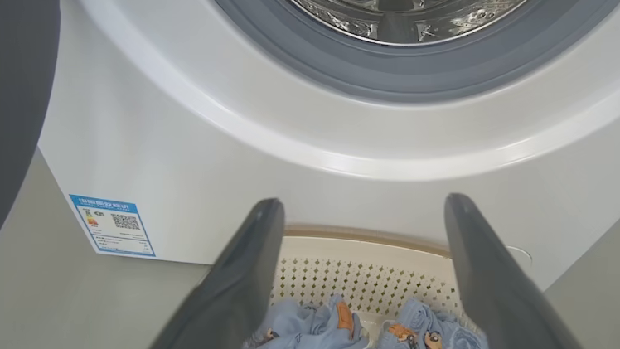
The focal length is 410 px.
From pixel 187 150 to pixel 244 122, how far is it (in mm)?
57

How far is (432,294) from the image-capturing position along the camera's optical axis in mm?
464

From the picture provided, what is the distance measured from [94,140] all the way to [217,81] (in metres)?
0.125

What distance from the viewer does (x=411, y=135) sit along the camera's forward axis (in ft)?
1.181

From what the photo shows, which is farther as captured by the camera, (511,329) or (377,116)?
(377,116)

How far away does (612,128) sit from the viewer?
1.012ft

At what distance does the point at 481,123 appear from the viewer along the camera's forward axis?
34.2 centimetres

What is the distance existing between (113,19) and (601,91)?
0.372 m

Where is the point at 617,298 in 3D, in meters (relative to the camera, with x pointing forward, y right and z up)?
(0.545, 0.443, -0.183)

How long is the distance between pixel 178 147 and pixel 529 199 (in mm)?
334

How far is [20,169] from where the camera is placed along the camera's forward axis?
0.846 ft

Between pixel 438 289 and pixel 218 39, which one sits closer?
pixel 218 39

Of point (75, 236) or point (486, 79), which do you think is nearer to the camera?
point (486, 79)

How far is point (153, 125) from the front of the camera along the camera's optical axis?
0.358 metres

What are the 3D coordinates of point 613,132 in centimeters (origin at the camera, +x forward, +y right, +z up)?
(31.0, 25.7, 3.4)

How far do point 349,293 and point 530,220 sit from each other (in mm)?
224

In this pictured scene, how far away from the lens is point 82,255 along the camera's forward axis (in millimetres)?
543

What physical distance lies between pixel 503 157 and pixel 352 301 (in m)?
0.260

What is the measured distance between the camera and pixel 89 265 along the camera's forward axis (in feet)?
1.761

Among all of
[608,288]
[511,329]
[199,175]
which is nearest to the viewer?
[511,329]

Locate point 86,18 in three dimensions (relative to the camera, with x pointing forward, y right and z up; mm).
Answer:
(289, -150, 105)

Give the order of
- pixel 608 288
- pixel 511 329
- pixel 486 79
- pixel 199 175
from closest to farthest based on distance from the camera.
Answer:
pixel 511 329
pixel 486 79
pixel 199 175
pixel 608 288

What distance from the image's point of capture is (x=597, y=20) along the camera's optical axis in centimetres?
25.8
